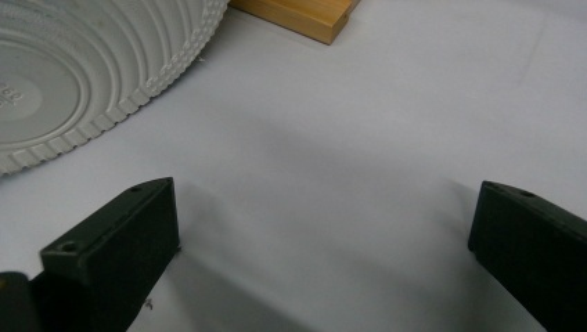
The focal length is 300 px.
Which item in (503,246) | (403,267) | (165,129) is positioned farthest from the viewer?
(165,129)

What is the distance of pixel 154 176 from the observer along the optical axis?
0.107 m

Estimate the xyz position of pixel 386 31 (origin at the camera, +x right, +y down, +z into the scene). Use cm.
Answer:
(4.3, -6.2, 13.8)

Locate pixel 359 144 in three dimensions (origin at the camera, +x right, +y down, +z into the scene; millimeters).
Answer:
(25, -8, 112)

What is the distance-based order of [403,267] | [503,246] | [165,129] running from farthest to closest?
1. [165,129]
2. [403,267]
3. [503,246]

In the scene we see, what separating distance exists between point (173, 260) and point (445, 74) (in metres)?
0.127

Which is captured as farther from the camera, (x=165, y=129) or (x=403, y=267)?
(x=165, y=129)

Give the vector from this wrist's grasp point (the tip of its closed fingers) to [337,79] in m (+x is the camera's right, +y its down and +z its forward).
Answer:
(0.010, -0.043, 0.013)

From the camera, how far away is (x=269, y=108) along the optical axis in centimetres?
11.9

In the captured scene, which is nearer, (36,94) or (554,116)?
(36,94)

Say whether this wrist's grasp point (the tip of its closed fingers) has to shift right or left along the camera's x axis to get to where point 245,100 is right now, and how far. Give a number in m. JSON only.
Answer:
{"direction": "left", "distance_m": 0.028}

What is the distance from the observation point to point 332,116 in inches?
4.62

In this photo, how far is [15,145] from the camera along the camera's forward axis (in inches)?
3.90

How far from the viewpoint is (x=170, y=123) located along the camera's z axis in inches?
4.58

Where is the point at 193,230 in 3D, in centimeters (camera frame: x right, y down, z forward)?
(-3.2, 2.1, 9.8)

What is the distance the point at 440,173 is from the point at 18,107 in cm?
13.9

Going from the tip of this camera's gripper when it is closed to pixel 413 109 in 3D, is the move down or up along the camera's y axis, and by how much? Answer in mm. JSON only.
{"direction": "up", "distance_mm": 29}

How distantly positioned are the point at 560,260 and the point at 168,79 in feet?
0.427

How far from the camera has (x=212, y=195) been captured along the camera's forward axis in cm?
10.3

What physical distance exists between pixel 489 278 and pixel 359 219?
4.2cm

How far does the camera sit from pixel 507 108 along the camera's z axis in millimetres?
118

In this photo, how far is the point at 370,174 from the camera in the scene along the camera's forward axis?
0.106 metres

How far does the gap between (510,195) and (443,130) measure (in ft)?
0.166

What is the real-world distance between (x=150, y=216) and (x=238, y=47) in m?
0.092

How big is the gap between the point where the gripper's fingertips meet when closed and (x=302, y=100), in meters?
0.034

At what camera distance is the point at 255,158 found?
0.109 metres
